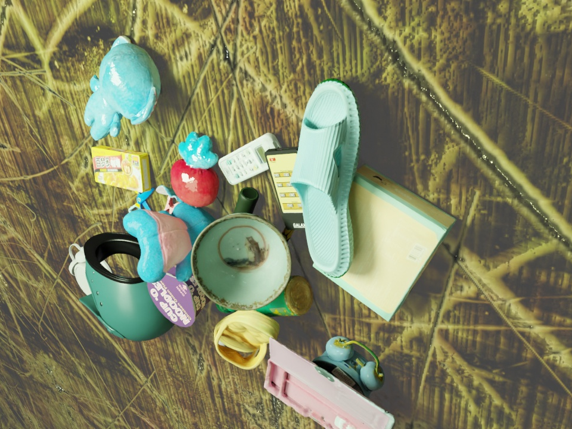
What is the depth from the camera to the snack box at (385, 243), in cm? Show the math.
Edge pixels: (410, 190), (346, 292)
True span across the view ≈ 16.9 cm
Span in pixels = √((410 - 346)² + (292 - 190)²) = 120 px
Focal length ≈ 550 px
Distance = focal length × true span / span in pixels = 550 × 16.9 / 120 = 77.5 cm
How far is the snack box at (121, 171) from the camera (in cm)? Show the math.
Edge pixels: (92, 164), (150, 174)
True span across the view ≈ 11.7 cm
Span in pixels = √((150 - 92)² + (174 - 164)²) = 59 px
Distance = focal length × true span / span in pixels = 550 × 11.7 / 59 = 109.1 cm
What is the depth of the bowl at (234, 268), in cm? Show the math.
Edge pixels: (190, 260), (291, 260)
True span across the view ≈ 16.5 cm
Span in pixels = 291 - 190 = 101 px
Distance = focal length × true span / span in pixels = 550 × 16.5 / 101 = 89.9 cm
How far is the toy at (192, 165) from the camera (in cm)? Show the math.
Edge pixels: (194, 131), (194, 206)
True span across the view ≈ 12.9 cm
Span in pixels = 206 - 131 = 75 px
Distance = focal length × true span / span in pixels = 550 × 12.9 / 75 = 94.6 cm
